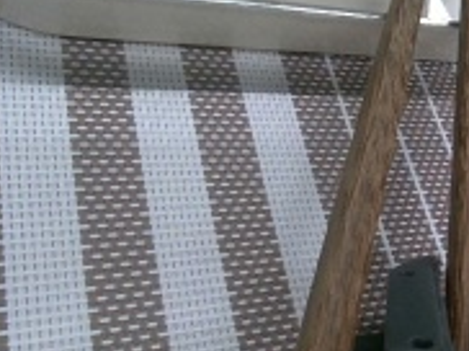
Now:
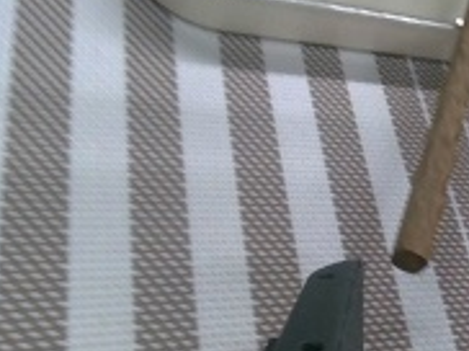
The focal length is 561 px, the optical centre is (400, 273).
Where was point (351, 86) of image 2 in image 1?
[249, 99]
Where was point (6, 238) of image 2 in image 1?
out of view
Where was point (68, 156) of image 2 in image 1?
out of view
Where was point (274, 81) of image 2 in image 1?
[142, 100]
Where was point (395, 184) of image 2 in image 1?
[308, 228]
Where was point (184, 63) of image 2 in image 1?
[9, 85]
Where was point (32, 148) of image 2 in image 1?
out of view
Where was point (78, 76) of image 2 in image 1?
out of view
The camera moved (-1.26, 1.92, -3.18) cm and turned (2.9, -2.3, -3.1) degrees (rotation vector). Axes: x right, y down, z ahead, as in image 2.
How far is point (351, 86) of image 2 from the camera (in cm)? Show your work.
In image 1: (249, 99)
Lens distortion: small
Without the rotation = (249, 99) rotated by (-2.9, 2.3, 3.1) degrees = (283, 124)
Shift in x = 283 − 351 = -68 px
Pixels from centre = 283 − 400 = -117 px
Depth = (focal length × move right − pixels from centre × move ahead) ÷ shift = (561 × (-1.26) − (-117) × (-3.18)) ÷ (-68) = (-706.86 − 372.06) ÷ (-68) = -1078.92 ÷ (-68) = 15.9 cm
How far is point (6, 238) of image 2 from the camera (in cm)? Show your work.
In image 1: out of view, so can't triangulate
Depth by eye ≈ 10.5 cm
